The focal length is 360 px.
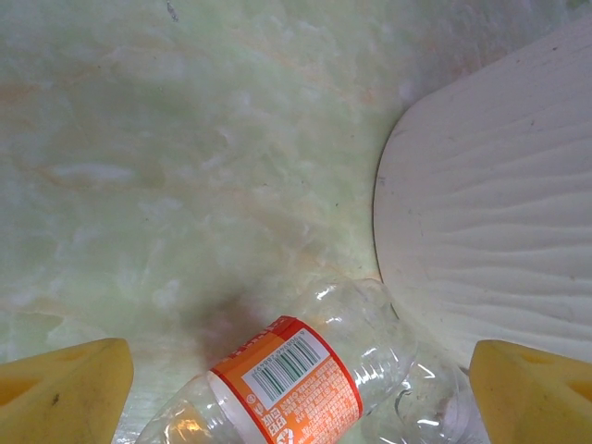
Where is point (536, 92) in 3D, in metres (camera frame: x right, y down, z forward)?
(0.109, -0.059, 0.164)

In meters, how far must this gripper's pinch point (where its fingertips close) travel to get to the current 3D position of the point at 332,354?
0.06

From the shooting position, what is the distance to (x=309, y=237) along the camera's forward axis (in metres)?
0.21

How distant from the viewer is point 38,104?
0.14 meters

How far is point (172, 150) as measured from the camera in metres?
0.17

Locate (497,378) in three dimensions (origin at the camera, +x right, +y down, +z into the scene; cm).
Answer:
(4.7, 3.6, 8.3)

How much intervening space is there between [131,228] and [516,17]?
43.0 cm

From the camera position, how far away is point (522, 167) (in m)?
0.16

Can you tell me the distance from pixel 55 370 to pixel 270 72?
7.05 inches

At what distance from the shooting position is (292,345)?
0.15 metres

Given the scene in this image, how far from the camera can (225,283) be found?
18.3 cm

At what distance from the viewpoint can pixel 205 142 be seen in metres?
0.18

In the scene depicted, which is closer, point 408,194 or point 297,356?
point 297,356

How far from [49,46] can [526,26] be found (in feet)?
1.47

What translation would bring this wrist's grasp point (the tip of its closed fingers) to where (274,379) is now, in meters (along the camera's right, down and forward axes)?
(-0.009, 0.031, 0.043)

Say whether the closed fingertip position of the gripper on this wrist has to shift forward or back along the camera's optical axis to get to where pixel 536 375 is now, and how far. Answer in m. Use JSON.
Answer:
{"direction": "back", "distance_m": 0.024}

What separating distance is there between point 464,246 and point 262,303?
0.11 metres

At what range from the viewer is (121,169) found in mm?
159

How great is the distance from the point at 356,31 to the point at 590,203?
0.584 feet

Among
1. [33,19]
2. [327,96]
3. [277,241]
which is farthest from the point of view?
[327,96]

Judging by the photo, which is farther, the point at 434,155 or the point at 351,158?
the point at 351,158

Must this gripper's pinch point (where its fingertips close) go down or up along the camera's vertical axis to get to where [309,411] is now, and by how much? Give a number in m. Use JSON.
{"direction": "down", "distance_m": 0.042}

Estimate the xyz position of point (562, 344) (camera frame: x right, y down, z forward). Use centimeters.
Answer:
(11.6, 5.4, 15.7)

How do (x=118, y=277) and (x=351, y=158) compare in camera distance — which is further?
(x=351, y=158)

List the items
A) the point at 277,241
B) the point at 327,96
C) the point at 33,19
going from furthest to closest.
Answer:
the point at 327,96
the point at 277,241
the point at 33,19

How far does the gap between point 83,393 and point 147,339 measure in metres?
0.09

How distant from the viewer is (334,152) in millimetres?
227
